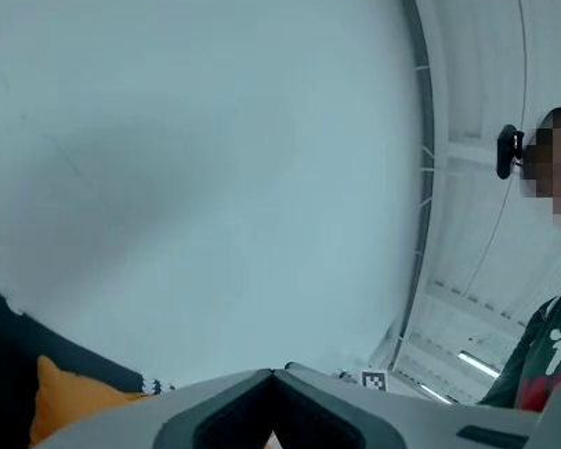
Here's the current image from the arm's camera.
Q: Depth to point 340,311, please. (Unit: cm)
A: Maybe 111.1 cm.
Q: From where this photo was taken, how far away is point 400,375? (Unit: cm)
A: Approximately 418.6 cm.
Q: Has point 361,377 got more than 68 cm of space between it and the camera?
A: no
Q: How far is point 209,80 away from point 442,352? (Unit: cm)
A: My estimate is 460.6 cm.
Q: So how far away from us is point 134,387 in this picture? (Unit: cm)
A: Depth: 35.4 cm.
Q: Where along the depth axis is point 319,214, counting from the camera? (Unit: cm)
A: Around 77.4 cm.
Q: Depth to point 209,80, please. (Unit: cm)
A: About 41.1 cm from the camera.
